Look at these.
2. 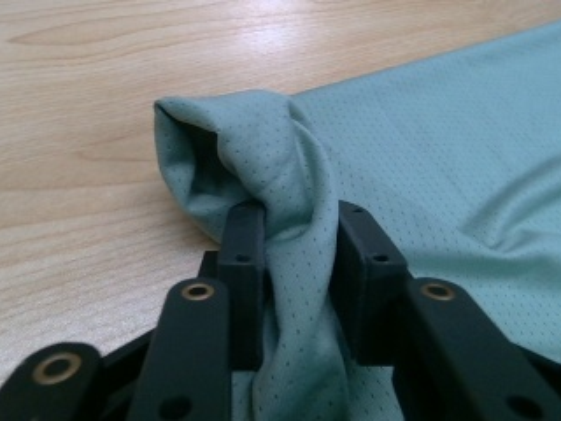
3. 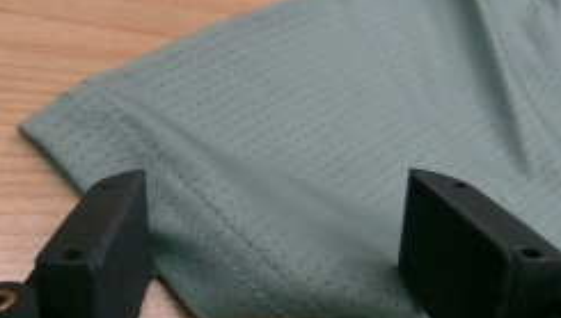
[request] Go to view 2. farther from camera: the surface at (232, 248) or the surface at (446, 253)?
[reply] the surface at (446, 253)
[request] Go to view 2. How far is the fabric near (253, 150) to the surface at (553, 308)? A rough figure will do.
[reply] 10 cm
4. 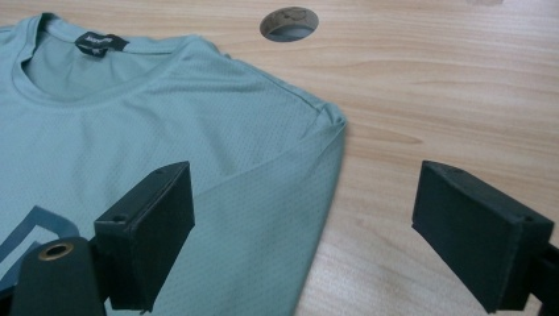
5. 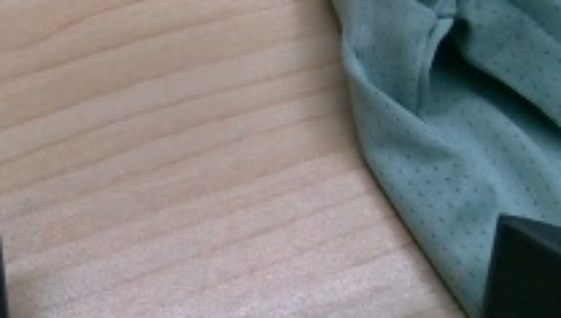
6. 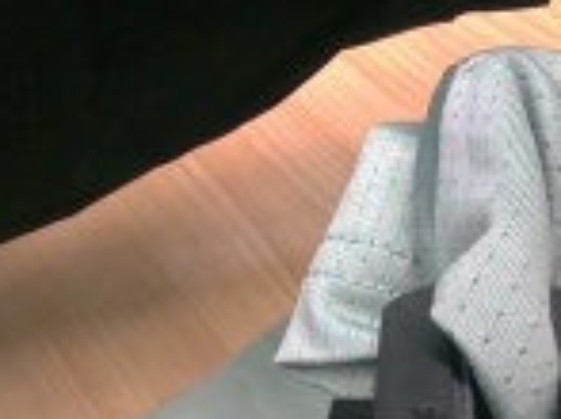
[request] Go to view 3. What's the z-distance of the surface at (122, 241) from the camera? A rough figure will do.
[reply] 7 cm
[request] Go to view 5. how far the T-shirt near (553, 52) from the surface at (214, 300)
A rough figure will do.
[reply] 8 cm
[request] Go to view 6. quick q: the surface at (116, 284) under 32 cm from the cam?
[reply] yes
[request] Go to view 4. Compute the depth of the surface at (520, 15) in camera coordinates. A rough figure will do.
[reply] 21 cm
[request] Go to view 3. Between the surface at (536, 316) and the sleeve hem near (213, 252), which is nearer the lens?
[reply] the surface at (536, 316)
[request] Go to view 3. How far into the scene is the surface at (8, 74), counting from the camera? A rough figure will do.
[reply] 12 cm
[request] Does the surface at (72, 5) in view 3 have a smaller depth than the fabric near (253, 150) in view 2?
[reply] no
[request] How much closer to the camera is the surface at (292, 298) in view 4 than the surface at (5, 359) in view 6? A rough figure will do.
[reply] 10 cm
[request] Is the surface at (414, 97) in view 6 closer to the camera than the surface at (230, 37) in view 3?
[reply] no
